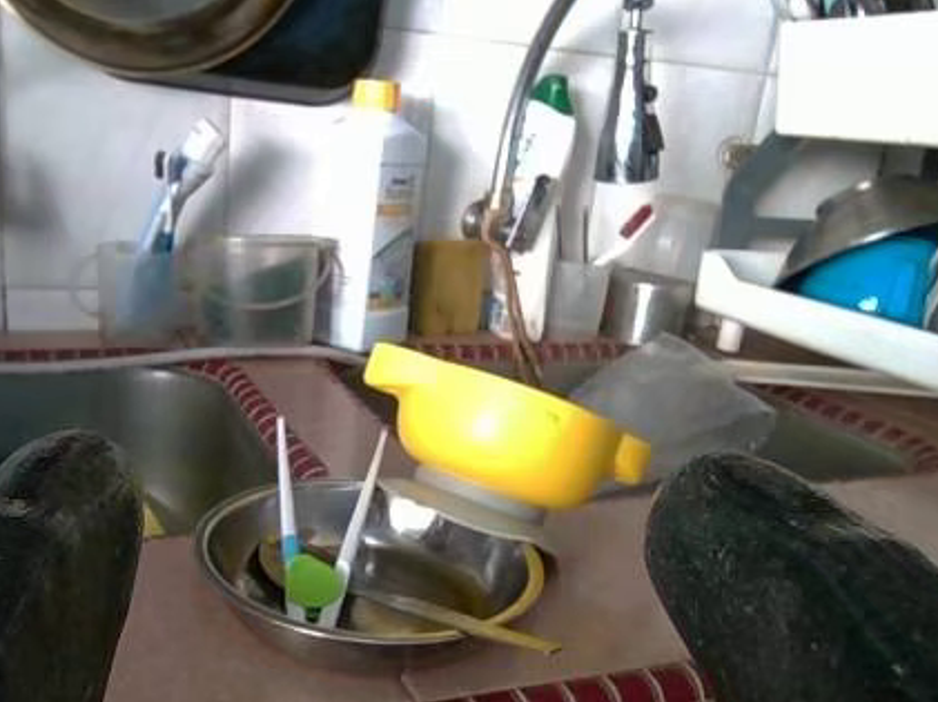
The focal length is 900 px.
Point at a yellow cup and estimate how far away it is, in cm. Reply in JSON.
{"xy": [480, 429], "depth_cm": 38.6}
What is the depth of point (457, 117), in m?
0.812
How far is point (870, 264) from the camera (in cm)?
81.2
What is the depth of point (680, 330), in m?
0.886
